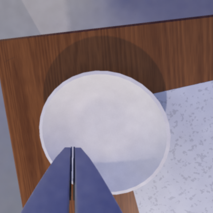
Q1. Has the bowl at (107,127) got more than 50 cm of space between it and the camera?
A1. no

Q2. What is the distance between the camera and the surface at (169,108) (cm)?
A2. As far as I can tell, the surface at (169,108) is 26.1 cm from the camera.

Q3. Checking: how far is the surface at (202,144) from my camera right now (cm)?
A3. The surface at (202,144) appears at a camera distance of 26.6 cm.

